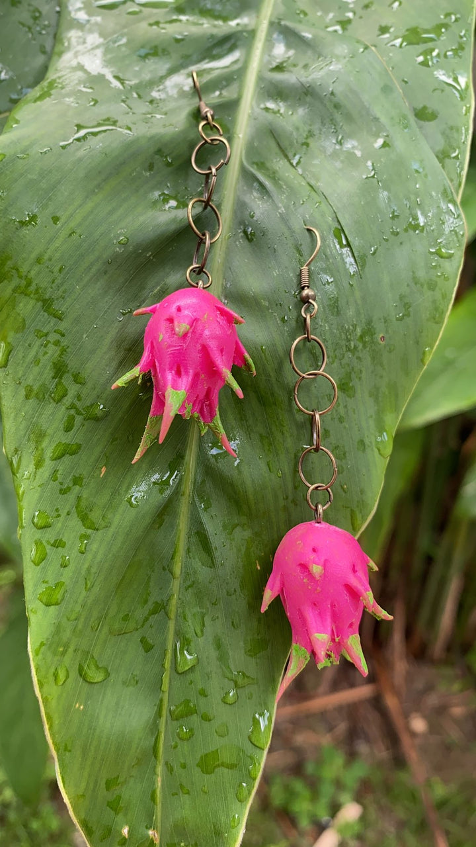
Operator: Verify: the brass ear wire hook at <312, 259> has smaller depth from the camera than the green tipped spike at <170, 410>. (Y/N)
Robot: N.
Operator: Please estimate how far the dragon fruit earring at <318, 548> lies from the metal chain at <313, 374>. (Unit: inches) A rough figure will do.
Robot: Estimated: 2 inches.
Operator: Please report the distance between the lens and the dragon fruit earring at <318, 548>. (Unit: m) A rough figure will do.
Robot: That's 0.16 meters.
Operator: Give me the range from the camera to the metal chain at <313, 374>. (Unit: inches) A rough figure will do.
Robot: Maybe 7 inches.
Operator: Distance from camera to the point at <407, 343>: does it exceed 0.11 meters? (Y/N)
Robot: Y.
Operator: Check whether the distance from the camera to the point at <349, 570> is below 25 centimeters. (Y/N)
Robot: Y.
